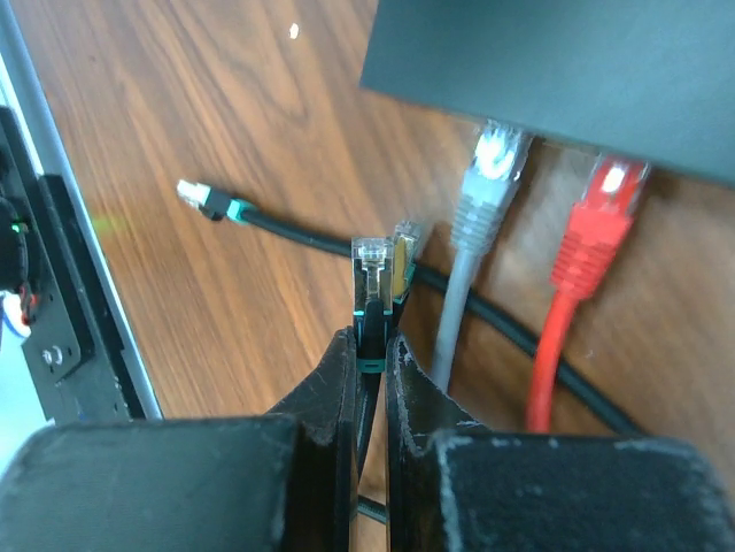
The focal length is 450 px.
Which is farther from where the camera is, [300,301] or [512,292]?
[300,301]

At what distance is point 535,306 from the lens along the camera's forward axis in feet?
0.434

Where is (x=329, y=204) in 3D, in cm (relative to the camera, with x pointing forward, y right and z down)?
(17.2, -1.8, -3.0)

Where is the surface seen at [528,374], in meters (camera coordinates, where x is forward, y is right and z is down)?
(0.136, 0.046, 0.027)

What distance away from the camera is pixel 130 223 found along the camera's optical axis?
25.8cm

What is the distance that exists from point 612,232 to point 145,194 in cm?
23.2

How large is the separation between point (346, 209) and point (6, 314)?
362mm

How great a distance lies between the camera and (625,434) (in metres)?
0.119

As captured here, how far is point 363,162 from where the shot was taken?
160mm

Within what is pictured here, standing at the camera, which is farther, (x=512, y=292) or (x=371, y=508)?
(x=371, y=508)

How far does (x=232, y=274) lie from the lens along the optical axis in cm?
21.0

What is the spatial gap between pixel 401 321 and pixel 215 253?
10.6cm

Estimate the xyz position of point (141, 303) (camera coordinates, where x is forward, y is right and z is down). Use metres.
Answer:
(0.263, -0.137, 0.012)

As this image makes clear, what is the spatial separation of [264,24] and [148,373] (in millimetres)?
204

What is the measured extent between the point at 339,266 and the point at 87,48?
0.711ft

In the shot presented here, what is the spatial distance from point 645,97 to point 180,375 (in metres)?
0.245

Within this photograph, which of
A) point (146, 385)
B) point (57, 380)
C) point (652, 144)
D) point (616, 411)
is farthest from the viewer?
point (57, 380)

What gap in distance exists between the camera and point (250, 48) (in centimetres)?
18.4

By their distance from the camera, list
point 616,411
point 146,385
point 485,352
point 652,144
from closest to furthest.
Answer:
1. point 652,144
2. point 616,411
3. point 485,352
4. point 146,385

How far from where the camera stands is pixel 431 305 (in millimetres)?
153

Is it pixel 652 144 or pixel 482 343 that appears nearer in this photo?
pixel 652 144

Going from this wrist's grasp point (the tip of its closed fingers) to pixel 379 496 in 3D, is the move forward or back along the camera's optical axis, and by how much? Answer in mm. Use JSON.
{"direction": "forward", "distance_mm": 29}

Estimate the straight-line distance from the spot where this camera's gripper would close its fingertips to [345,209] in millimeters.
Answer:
50

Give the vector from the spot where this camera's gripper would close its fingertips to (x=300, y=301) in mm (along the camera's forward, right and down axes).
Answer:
(38, -30, -10)

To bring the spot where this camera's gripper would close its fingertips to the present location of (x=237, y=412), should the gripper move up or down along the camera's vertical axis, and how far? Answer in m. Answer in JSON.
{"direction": "down", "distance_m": 0.046}

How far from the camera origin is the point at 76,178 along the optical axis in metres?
0.290

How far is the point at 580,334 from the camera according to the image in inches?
4.97
